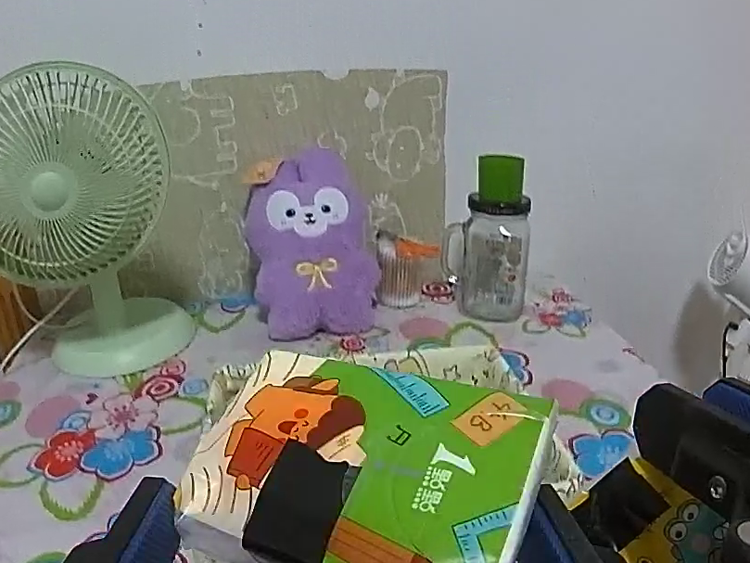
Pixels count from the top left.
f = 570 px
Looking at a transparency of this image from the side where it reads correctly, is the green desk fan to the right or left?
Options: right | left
left
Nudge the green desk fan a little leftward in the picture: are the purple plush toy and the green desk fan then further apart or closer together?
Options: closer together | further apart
further apart
